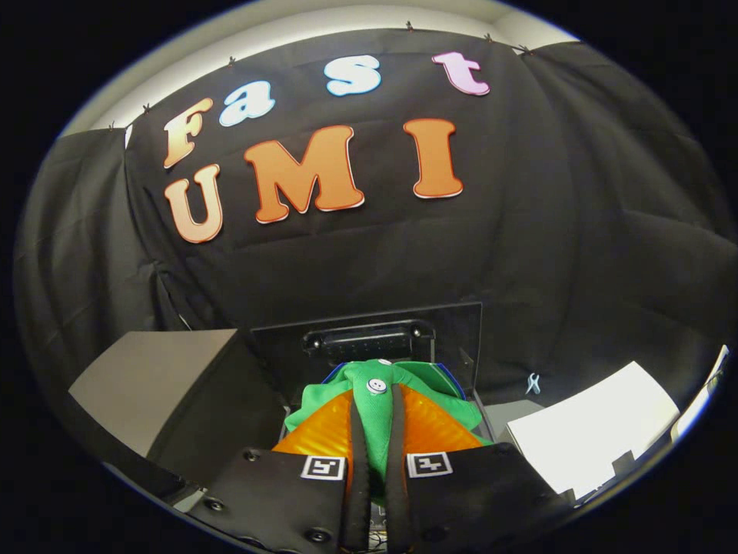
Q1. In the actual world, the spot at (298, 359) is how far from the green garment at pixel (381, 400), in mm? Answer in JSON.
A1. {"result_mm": 345}

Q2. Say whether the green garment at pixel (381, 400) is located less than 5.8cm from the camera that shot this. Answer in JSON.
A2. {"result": false}

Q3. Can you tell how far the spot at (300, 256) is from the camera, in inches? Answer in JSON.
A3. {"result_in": 35}

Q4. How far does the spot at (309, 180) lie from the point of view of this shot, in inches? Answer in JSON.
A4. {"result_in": 30}

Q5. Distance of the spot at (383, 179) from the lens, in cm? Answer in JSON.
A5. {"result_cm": 77}

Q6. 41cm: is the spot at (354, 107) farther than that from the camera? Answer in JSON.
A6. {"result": true}

